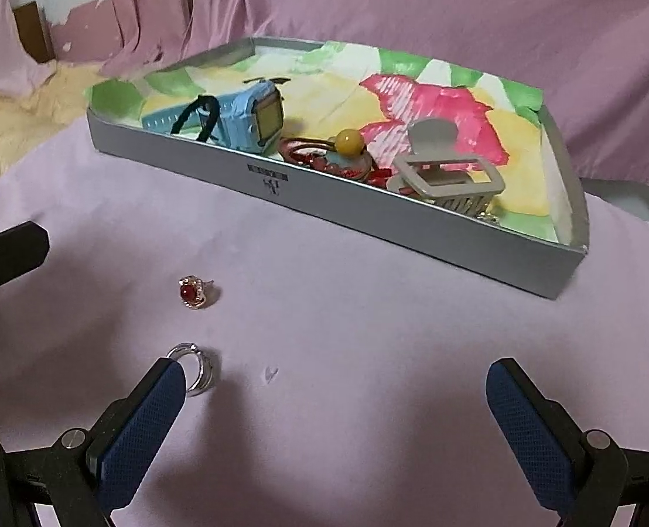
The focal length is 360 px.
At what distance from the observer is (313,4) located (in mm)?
773

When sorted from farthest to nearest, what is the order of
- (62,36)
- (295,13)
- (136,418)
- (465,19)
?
(62,36), (295,13), (465,19), (136,418)

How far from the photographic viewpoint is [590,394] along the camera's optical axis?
0.413 ft

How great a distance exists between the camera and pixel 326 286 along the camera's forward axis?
0.163 m

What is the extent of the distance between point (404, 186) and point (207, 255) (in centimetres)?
10.3

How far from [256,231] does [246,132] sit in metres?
0.069

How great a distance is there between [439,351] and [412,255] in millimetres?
54

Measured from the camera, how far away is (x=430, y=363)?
0.139 metres

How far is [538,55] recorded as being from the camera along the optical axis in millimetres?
682

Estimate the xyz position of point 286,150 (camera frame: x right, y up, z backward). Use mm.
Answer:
(-26, 76, -232)

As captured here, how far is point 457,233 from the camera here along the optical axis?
157 millimetres

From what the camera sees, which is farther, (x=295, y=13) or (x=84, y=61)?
(x=84, y=61)

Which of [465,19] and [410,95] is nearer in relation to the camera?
[410,95]

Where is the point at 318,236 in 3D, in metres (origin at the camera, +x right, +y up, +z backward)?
(-0.003, 0.014, -0.183)

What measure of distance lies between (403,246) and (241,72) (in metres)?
0.291

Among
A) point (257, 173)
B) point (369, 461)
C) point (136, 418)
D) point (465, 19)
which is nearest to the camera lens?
point (136, 418)

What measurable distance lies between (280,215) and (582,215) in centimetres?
16.9

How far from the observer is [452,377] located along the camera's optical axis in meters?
0.135

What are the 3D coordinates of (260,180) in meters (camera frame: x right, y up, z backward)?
(-0.034, 0.044, -0.185)

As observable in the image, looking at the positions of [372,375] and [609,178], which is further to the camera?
[609,178]

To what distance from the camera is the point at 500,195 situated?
0.216 meters

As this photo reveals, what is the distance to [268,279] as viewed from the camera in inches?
6.46

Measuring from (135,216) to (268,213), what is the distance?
8.0 cm
